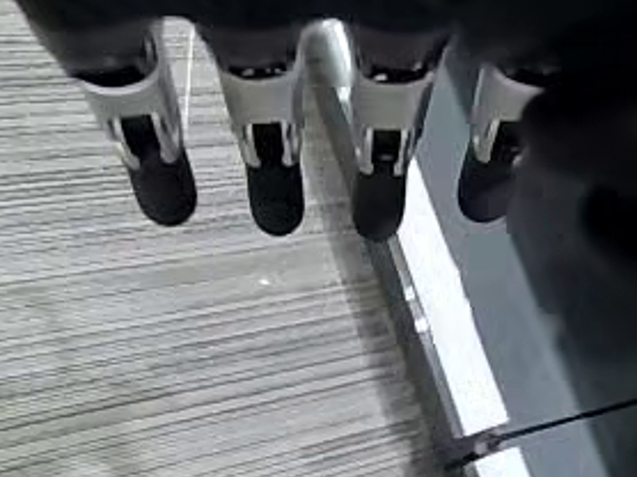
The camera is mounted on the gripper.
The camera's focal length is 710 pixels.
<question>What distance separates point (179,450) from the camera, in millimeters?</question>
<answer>598</answer>
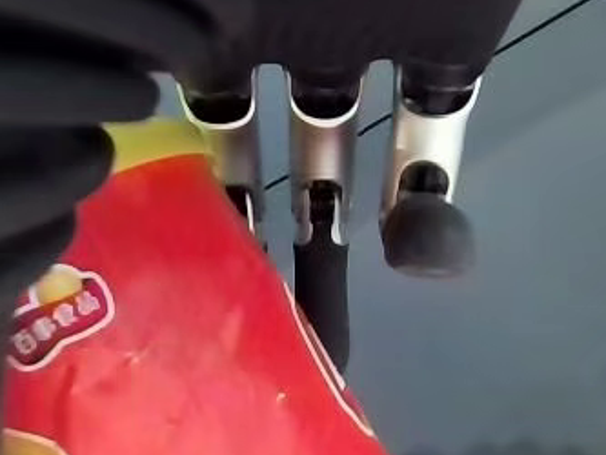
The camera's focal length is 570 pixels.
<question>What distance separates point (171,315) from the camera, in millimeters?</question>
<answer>101</answer>
